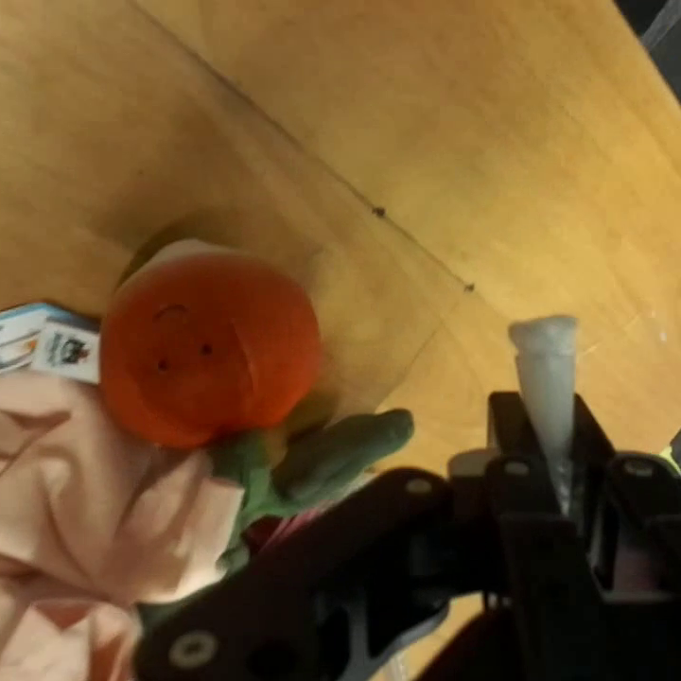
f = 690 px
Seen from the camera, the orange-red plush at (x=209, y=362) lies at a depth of 23.5 cm.
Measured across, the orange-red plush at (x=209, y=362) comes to 7.8 cm.
